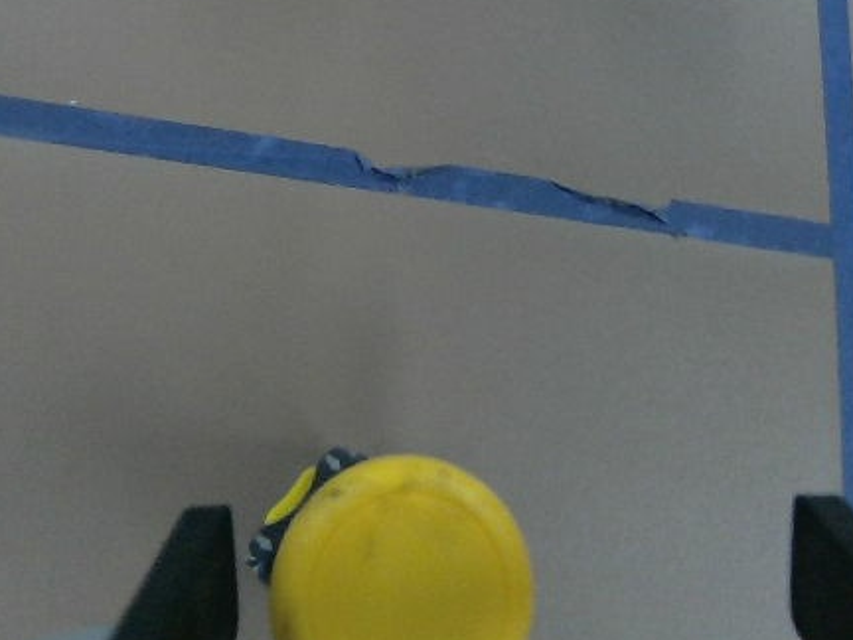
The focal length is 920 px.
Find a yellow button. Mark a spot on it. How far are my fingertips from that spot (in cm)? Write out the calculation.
Where the fingertips would meet: at (505, 522), depth ≈ 16.0 cm
Yellow button: at (401, 561), depth ≈ 15.8 cm
Ahead = object depth - fingertip depth = 15.8 - 16.0 = -0.2 cm
Right of the fingertips ≈ -1.8 cm
Down from the fingertips ≈ 0.6 cm
Distance = sqrt(ahead^2 + right^2 + down^2) = sqrt((-0.2)^2 + (-1.8)^2 + 0.6^2) = 1.9 cm
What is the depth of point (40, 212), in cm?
21.0
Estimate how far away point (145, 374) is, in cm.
20.4
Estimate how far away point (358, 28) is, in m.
0.238
